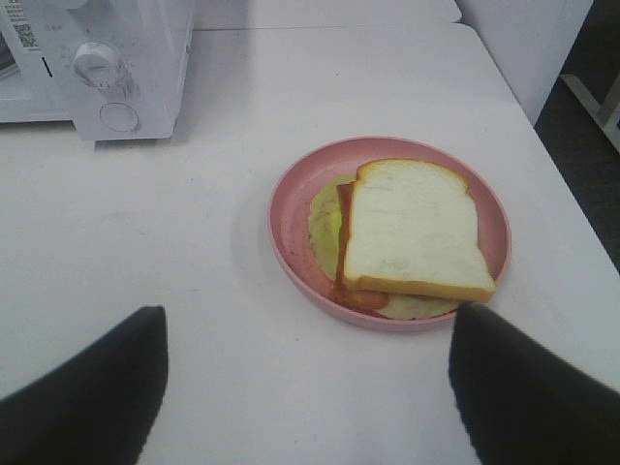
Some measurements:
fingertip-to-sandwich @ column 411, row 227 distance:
27.7cm
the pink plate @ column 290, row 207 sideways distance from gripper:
left by 1.2cm
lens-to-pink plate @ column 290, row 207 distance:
45.3cm
